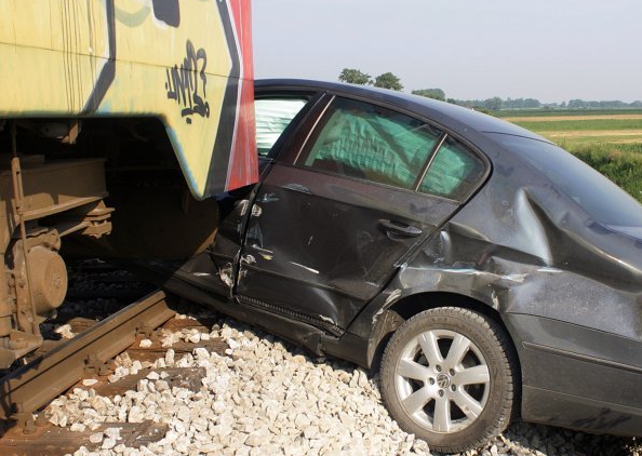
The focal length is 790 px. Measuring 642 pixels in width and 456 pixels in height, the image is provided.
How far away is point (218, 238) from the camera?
217 inches

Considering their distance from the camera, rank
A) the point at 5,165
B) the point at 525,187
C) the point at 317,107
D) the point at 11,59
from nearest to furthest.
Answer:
the point at 11,59 → the point at 5,165 → the point at 525,187 → the point at 317,107

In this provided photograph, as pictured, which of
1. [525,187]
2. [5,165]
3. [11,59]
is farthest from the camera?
[525,187]

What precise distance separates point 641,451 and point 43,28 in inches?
154

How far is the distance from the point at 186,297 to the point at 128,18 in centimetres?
253

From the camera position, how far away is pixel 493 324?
423 centimetres

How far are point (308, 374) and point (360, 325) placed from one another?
0.53 meters

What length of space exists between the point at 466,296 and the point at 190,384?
5.64ft

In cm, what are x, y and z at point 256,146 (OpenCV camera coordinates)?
(-45, -57, 549)

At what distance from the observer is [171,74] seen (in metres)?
4.19

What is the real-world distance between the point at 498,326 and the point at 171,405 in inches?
73.0

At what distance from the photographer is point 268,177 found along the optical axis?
5298 mm

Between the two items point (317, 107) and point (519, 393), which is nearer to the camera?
point (519, 393)

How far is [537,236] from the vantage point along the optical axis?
13.7 feet

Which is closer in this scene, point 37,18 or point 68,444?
point 37,18

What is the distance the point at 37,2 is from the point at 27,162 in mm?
1117

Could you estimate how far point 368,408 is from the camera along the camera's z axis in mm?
4523

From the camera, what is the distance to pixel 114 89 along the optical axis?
3.61 meters

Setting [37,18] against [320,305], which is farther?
[320,305]

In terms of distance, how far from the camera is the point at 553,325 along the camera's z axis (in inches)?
158

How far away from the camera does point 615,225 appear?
13.9ft

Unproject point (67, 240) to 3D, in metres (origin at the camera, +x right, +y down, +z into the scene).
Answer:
(-1.84, 0.09, 5.73)

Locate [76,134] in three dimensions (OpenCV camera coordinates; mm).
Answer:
(-1162, -444, 3749)
